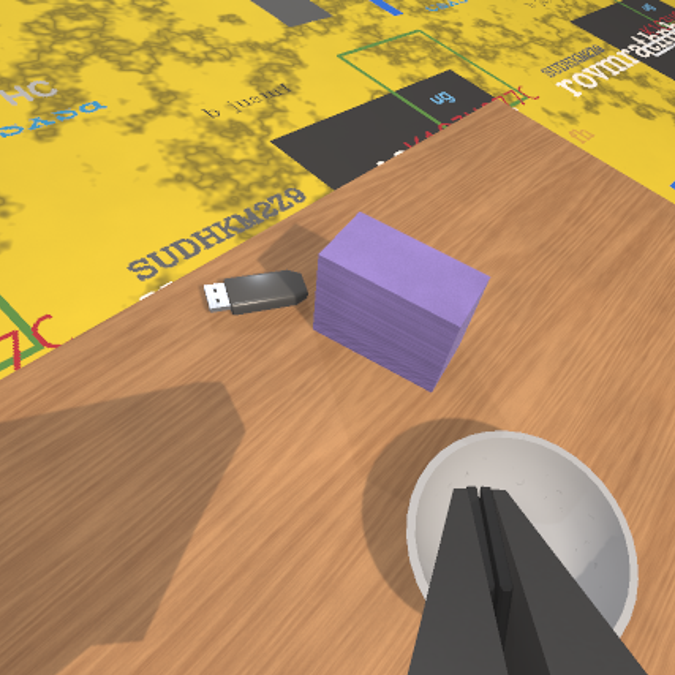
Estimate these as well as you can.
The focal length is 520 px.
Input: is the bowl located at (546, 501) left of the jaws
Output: Nope
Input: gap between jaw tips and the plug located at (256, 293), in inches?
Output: 6.8 in
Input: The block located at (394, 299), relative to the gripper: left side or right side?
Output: Left
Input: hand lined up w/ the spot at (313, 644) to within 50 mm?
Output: Nope
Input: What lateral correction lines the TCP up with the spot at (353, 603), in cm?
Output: 3.1 cm left
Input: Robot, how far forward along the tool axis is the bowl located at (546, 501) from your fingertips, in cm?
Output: 9.2 cm
